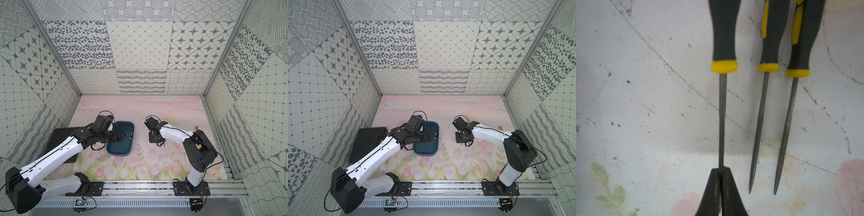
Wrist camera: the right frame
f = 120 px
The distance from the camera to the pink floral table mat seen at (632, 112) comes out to 113 millimetres.
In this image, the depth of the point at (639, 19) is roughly 97 millimetres.
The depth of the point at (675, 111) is 113 millimetres.
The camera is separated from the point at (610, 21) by 97 millimetres.
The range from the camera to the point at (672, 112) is 113 millimetres.
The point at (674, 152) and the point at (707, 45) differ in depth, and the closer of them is the point at (707, 45).
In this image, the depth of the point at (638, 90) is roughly 109 millimetres.
